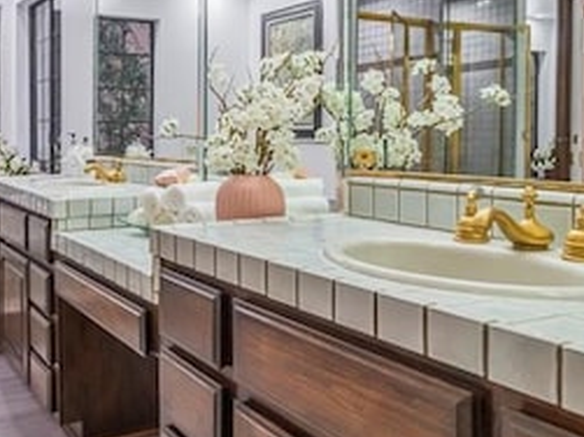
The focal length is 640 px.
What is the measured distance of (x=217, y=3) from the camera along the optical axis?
242 cm

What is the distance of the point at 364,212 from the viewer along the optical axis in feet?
5.79

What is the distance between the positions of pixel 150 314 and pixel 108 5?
6.43 feet

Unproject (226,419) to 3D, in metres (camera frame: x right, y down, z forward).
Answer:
(-0.14, 0.38, 1.29)

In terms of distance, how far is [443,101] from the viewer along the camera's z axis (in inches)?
64.7

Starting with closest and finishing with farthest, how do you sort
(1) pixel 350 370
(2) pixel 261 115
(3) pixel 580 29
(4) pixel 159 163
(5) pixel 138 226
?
(1) pixel 350 370, (3) pixel 580 29, (2) pixel 261 115, (5) pixel 138 226, (4) pixel 159 163

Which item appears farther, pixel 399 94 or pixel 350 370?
pixel 399 94

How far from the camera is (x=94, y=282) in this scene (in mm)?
1945

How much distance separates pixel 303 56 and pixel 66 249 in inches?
40.7

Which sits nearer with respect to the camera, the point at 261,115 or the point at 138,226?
the point at 261,115

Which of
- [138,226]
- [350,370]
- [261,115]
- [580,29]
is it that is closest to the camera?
[350,370]

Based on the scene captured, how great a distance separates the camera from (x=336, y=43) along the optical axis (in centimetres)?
190

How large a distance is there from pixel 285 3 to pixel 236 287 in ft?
3.99

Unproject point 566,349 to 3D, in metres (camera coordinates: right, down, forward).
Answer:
(0.26, 0.13, 0.74)

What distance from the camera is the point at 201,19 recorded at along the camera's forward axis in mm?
2503

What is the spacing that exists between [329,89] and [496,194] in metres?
0.56

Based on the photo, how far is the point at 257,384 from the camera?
3.88 feet

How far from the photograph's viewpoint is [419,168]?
1.70m

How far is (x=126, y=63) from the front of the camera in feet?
9.60

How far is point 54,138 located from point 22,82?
38.1 inches

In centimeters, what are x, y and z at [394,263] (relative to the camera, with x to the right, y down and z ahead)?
(19, 8, 138)

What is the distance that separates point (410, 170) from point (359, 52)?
1.23 ft
